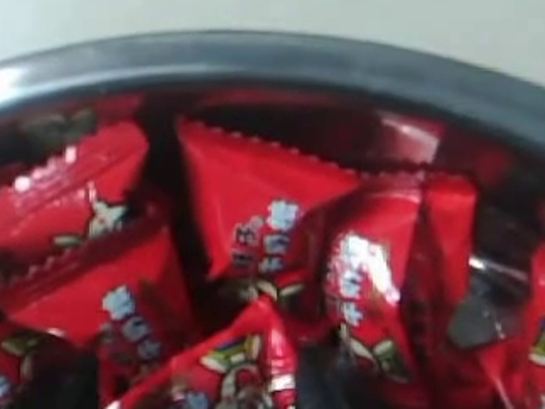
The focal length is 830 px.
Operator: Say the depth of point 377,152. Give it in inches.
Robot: Point 377,152 sits about 5.1 in away.
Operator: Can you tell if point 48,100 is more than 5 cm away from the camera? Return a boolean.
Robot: true
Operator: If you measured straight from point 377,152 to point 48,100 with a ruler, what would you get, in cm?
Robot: It's about 5.0 cm.
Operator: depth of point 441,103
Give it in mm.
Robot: It's roughly 113 mm from the lens.
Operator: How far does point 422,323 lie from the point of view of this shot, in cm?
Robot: Somewhere near 13.2 cm.
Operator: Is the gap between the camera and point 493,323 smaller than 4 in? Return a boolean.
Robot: false
